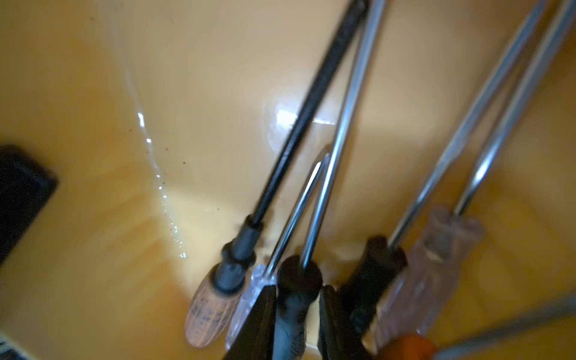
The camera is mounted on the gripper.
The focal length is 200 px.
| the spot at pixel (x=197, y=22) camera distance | 7.3 cm |
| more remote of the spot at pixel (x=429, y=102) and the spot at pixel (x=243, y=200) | the spot at pixel (x=243, y=200) |
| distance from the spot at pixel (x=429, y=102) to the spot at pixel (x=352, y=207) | 4.9 cm |
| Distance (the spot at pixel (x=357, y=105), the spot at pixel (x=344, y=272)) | 8.2 cm |
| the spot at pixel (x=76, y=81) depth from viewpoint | 7.3 cm |
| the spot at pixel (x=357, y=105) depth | 7.3 cm |
